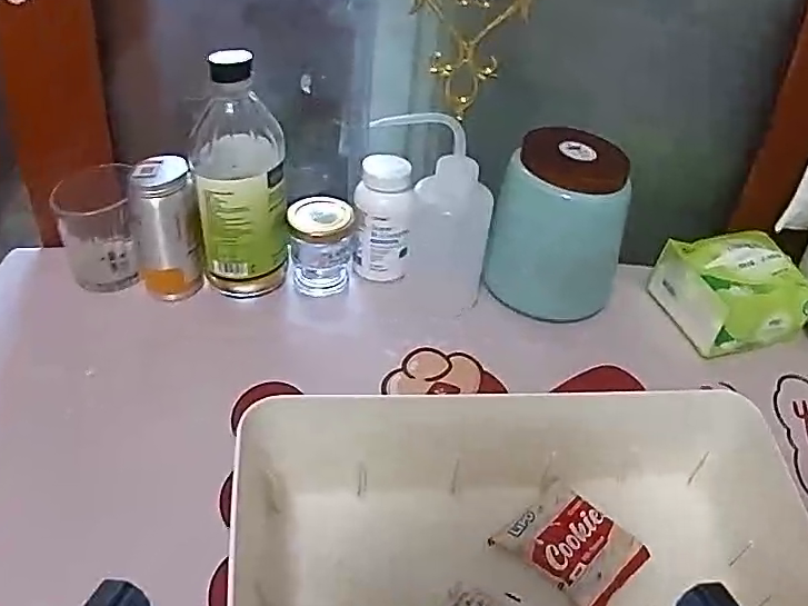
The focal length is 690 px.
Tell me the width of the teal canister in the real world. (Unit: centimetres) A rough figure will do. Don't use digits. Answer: ten centimetres
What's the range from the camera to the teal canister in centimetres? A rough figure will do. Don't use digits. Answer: forty-eight centimetres
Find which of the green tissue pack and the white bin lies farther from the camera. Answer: the green tissue pack
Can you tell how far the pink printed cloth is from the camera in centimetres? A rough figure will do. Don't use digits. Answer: forty-four centimetres
